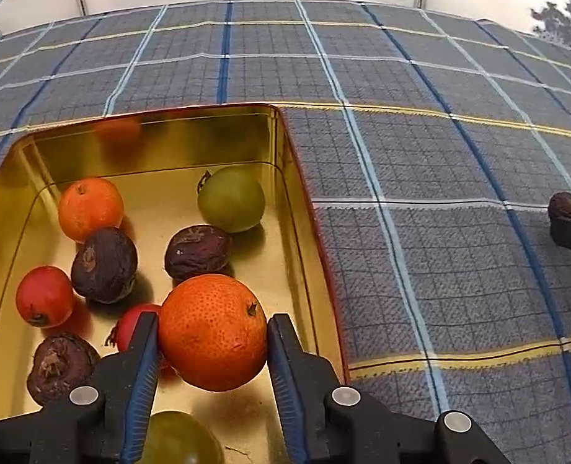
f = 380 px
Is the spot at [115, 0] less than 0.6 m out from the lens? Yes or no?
no
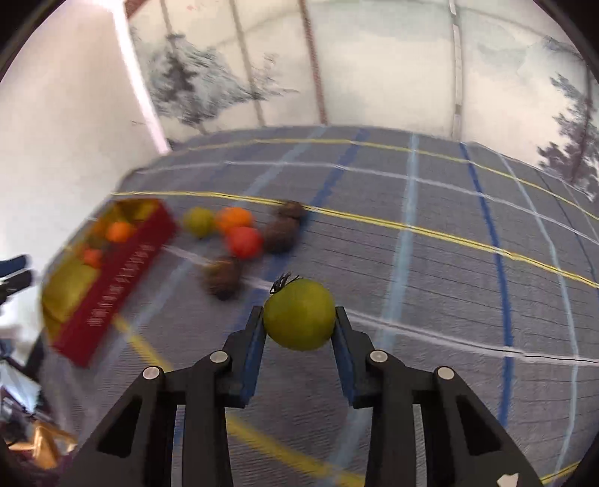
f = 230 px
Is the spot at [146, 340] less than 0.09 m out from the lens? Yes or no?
no
